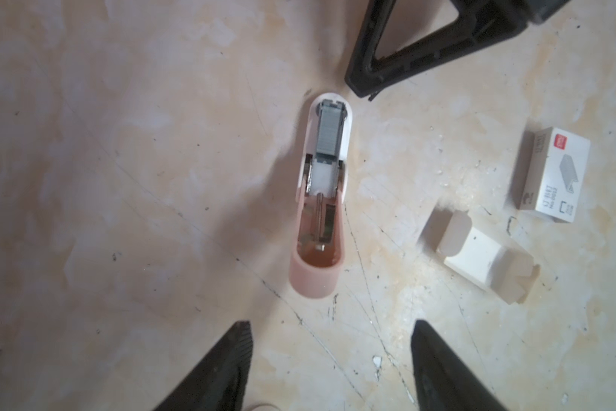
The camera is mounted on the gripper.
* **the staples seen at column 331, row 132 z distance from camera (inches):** 6
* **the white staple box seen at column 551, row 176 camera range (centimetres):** 17
